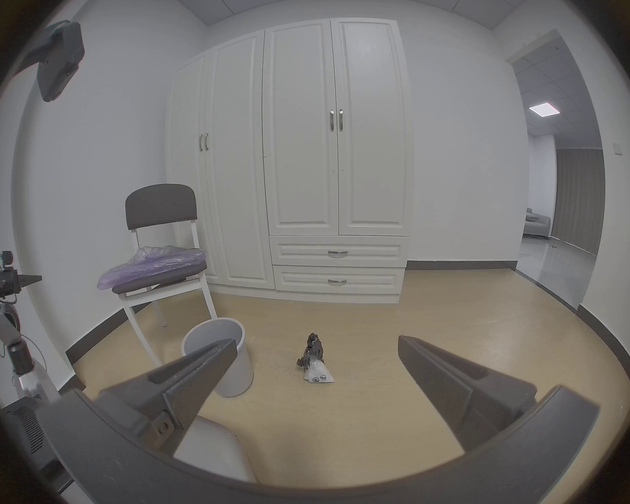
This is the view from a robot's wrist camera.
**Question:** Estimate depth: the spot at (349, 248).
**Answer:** 96.1 cm from the camera.

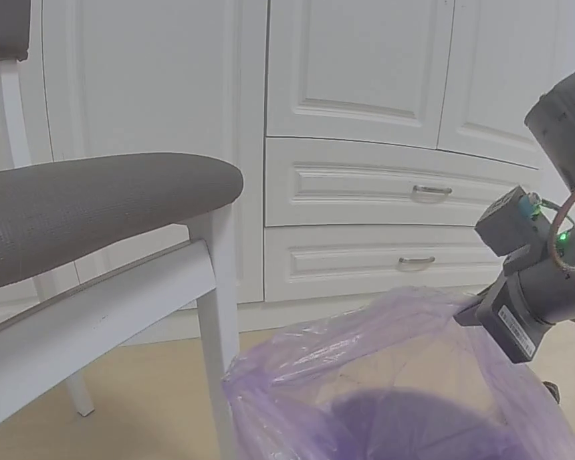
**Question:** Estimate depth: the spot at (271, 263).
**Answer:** 78.1 cm from the camera.

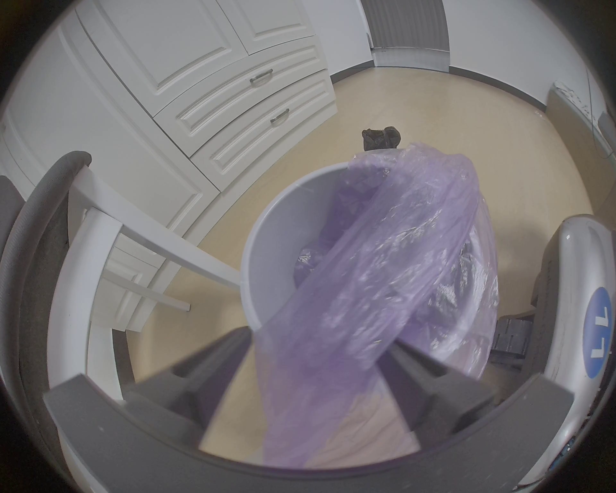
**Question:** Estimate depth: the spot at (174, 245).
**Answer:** 16.5 cm from the camera.

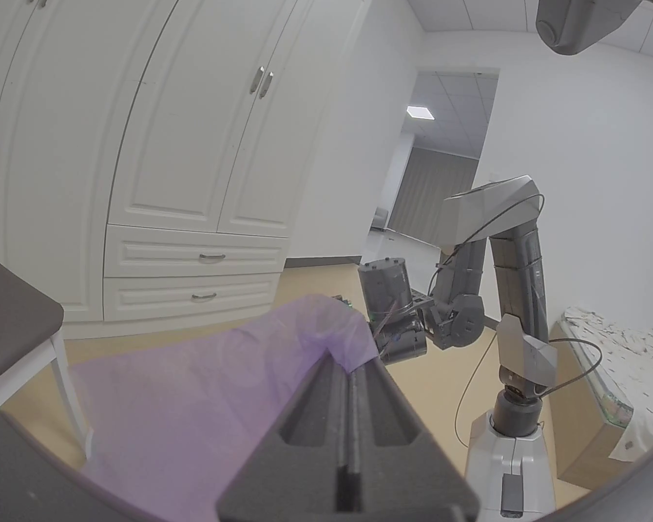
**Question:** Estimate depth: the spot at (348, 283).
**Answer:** 224.0 cm from the camera.

